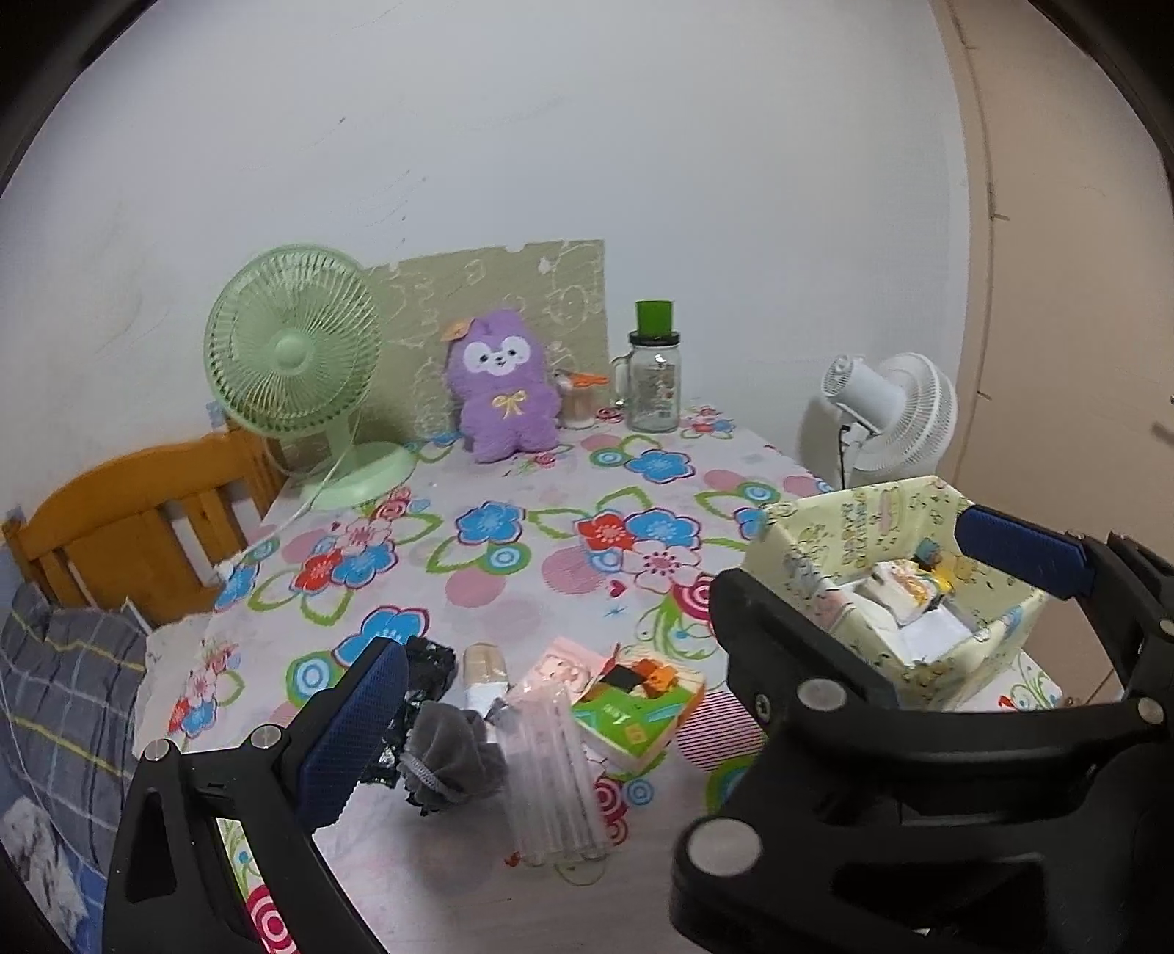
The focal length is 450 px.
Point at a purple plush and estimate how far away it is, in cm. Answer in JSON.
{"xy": [495, 372], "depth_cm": 56.9}
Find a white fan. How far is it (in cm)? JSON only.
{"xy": [902, 405], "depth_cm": 69.7}
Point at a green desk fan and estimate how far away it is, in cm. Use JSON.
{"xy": [291, 336], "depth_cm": 35.7}
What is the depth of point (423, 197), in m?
0.504
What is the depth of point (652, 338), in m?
0.580
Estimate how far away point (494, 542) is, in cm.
43.4
